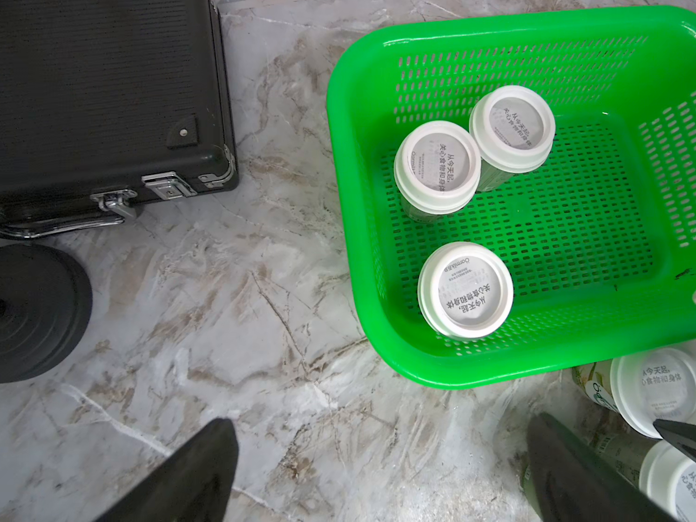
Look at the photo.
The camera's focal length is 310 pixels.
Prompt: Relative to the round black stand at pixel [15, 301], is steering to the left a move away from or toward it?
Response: toward

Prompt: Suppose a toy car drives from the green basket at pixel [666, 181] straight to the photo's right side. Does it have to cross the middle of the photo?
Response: no

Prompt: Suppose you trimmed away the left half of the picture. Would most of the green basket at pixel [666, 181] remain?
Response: yes

